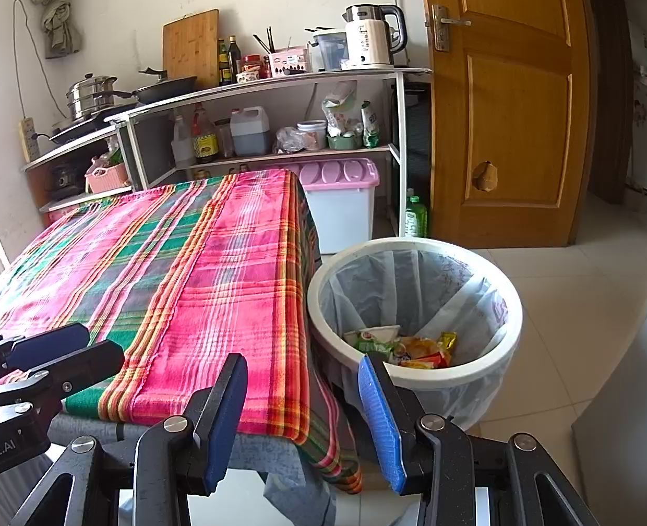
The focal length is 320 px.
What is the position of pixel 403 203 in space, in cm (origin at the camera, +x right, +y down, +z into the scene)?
(29.0, -21.7, 113.6)

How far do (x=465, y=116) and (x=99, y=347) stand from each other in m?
1.24

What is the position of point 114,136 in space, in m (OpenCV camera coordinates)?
(-0.854, -0.544, 1.059)

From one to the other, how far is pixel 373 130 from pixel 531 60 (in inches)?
29.84

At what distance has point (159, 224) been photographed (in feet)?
1.54

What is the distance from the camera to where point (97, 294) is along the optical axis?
0.31 metres

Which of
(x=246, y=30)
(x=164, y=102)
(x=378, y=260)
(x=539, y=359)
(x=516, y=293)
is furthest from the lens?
(x=246, y=30)

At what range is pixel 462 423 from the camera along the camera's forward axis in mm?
313

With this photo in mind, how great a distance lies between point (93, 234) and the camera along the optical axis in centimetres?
48.2

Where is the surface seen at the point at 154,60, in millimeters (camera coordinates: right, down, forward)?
(-834, -1057, 1237)

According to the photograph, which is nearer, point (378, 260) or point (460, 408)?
point (460, 408)

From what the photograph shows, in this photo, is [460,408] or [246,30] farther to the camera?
[246,30]

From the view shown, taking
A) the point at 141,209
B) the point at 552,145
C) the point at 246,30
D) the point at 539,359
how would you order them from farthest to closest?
the point at 246,30 → the point at 552,145 → the point at 539,359 → the point at 141,209

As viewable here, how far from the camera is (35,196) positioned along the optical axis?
111.7 centimetres

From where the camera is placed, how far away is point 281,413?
182 mm

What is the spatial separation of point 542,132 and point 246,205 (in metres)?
1.23

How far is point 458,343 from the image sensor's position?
1.348 feet

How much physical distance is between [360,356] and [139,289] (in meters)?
0.24

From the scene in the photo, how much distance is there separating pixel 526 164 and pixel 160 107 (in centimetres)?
144.4

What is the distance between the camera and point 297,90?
4.390 ft

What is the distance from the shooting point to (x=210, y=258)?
35.4 centimetres

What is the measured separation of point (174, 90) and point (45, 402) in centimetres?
133.5

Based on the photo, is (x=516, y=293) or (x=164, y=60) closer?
(x=516, y=293)
